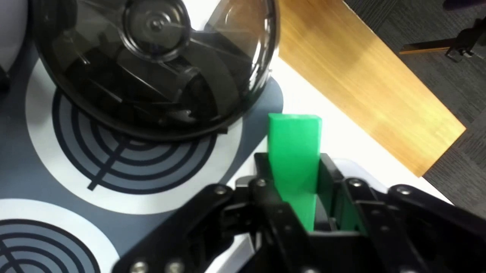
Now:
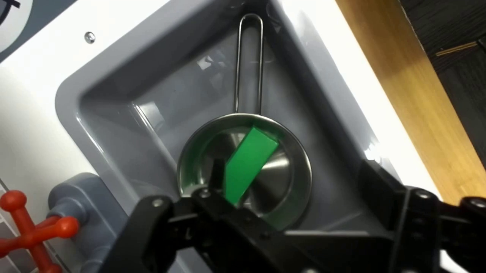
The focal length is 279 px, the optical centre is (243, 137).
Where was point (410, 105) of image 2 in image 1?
[377, 83]
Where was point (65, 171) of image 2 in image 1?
out of view
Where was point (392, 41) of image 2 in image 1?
[344, 34]
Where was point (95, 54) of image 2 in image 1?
out of view
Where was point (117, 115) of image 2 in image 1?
out of view
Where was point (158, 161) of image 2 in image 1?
out of view
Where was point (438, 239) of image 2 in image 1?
on the gripper
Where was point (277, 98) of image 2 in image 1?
hidden
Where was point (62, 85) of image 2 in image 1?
out of view
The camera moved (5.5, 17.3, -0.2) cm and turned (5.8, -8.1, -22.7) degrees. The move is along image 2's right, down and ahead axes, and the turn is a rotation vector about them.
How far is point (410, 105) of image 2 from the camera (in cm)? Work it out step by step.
Match in image 1: (377, 83)
Lens distortion: small
With the camera's turn undone = (377, 83) rotated by (-5.8, 8.1, 22.7) degrees = (434, 176)
Parallax in y = 176 - 105 = 71 px
Pixels from centre = 176 - 137 = 39 px
Depth = (focal length * move down - pixels from centre * move ahead) / parallax = (279 * 17.3 - 39 * (-0.2)) / 71 = (4826.7 - (-7.8)) / 71 = 4834.5 / 71 = 68.1 cm
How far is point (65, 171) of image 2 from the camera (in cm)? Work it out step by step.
Match in image 1: out of view, so can't triangulate
Depth ≈ 22.3 cm
